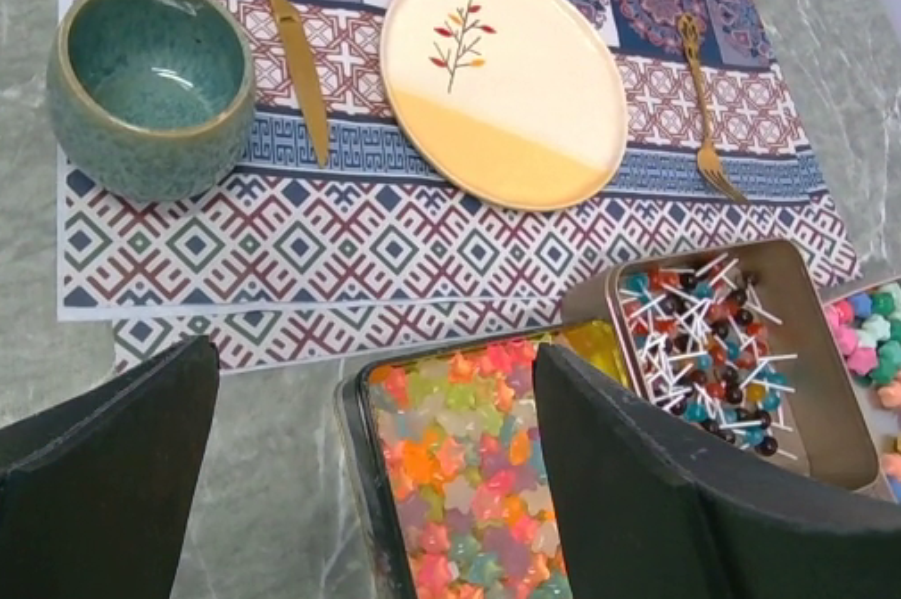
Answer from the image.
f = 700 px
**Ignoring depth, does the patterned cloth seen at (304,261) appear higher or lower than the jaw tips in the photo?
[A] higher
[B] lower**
A

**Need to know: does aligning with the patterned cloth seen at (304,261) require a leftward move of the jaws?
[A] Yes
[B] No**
A

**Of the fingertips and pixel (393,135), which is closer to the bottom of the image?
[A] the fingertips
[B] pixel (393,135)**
A

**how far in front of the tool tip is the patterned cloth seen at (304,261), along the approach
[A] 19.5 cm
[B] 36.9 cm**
A

